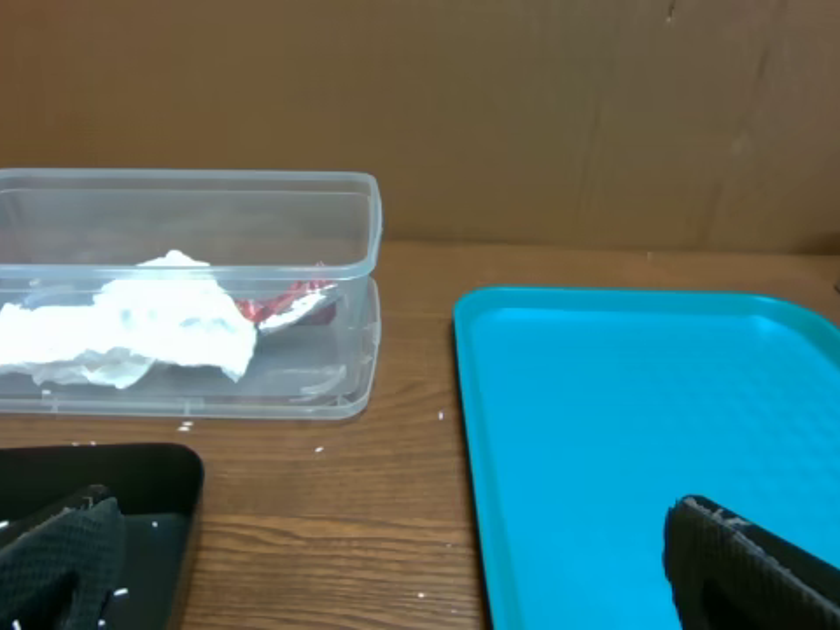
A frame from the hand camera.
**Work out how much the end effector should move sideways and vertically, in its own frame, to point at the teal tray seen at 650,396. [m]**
Move the gripper 0.174 m right and 0.148 m down.

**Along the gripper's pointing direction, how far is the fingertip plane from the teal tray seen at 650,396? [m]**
Something like 0.255 m.

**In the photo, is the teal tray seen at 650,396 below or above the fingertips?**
In the photo, the teal tray seen at 650,396 is above the fingertips.

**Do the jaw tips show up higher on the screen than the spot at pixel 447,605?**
Yes.

